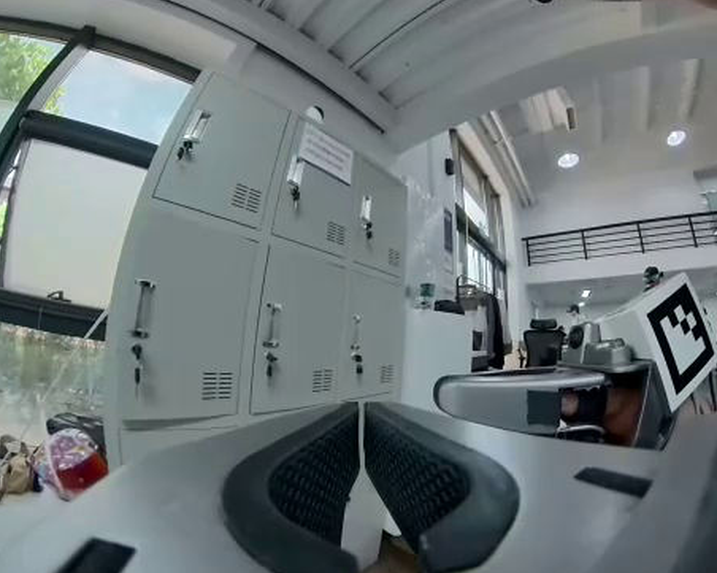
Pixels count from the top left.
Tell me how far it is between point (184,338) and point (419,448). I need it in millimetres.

Around 514 mm.

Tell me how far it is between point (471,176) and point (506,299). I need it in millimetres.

Around 2792 mm.

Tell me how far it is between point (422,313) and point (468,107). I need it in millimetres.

Around 1454 mm.

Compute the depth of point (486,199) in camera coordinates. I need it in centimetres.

Somewhere near 492.4 cm.

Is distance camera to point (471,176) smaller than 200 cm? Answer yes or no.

no

